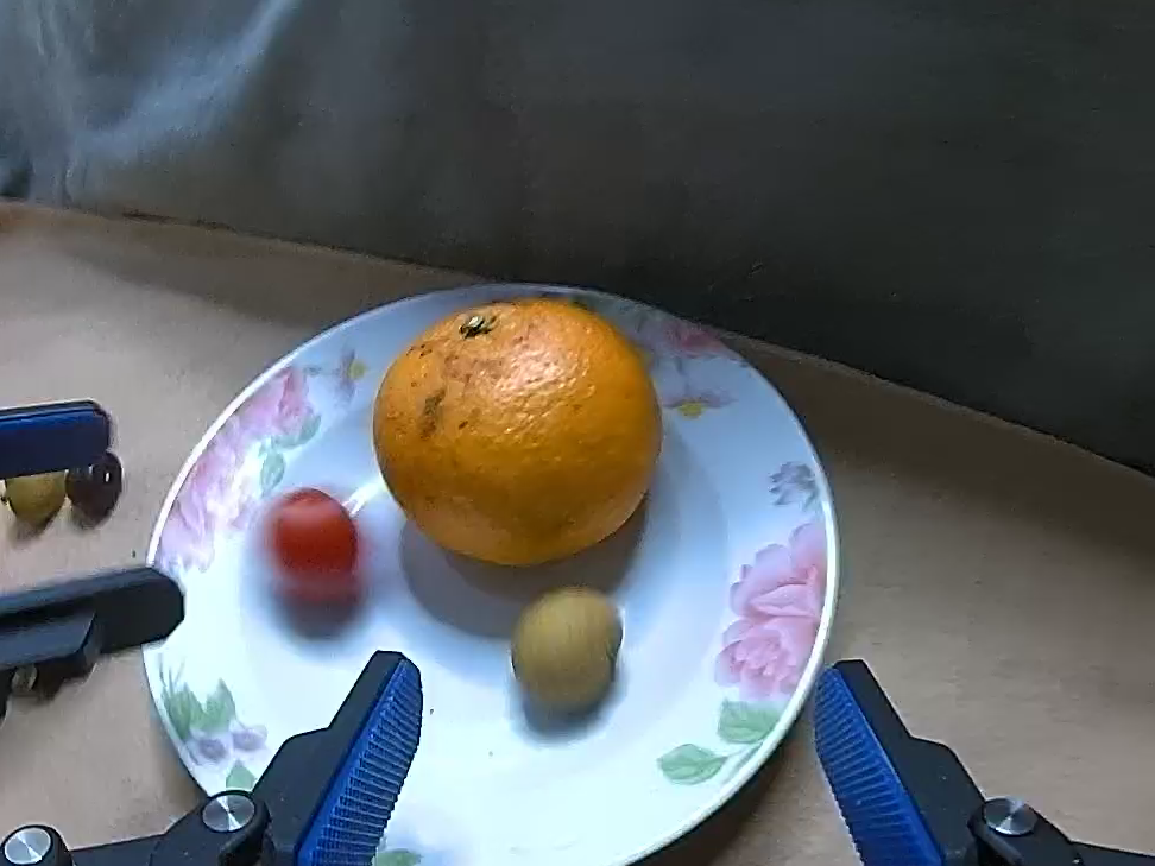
The real width of the small brownish fruit seen at <568, 648> is roughly 2 cm.
The tomato seen at <313, 541> is at a depth of 17 cm.
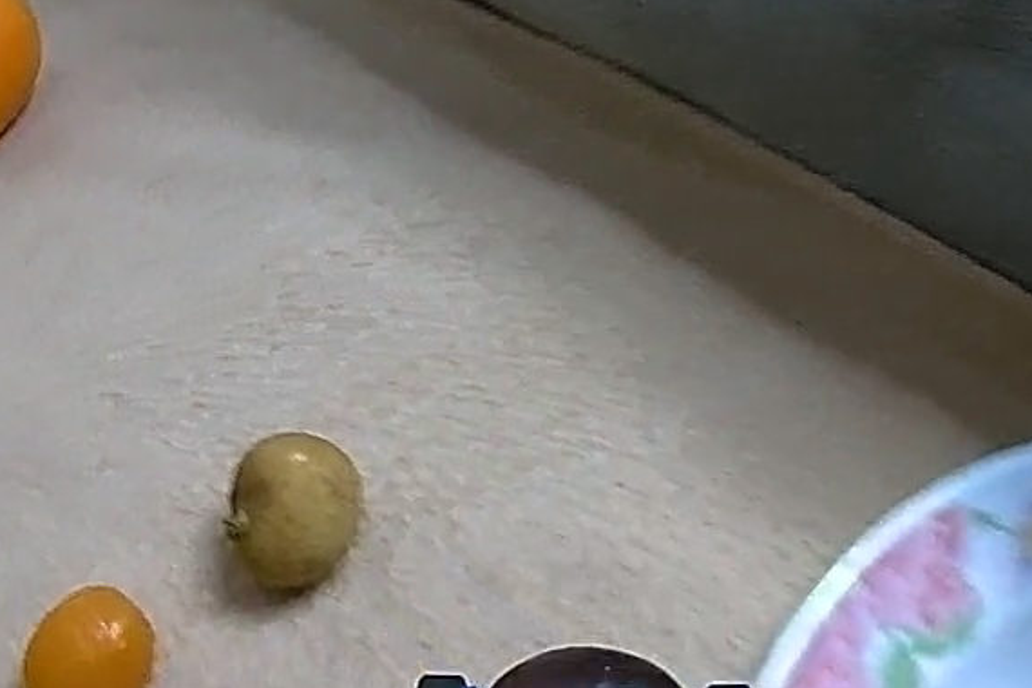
The brownish-green fruit seen at <294, 509> is at a depth of 20 cm.
